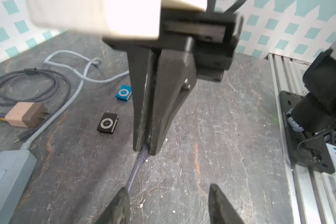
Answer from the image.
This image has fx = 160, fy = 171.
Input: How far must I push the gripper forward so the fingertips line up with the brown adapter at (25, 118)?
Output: ~17.6 cm
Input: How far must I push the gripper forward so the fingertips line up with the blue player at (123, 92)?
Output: ~27.2 cm
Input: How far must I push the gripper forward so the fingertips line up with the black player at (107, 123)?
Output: ~19.3 cm
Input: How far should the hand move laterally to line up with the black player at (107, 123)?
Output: left by 11.5 cm
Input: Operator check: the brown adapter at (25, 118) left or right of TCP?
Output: left
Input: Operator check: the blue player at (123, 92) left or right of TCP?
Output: left
